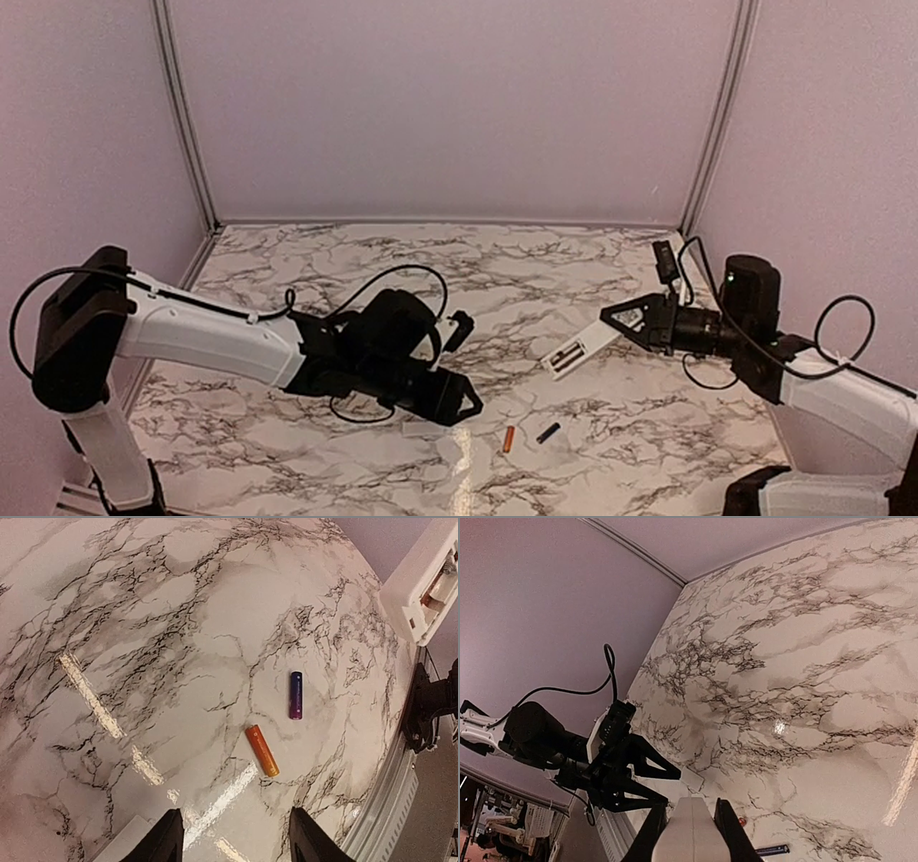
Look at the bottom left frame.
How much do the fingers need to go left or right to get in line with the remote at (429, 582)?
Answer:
Right: 3.5 inches
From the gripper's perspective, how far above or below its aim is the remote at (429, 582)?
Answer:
Up: 4.0 inches
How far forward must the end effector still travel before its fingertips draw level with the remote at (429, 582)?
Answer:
1.1 inches
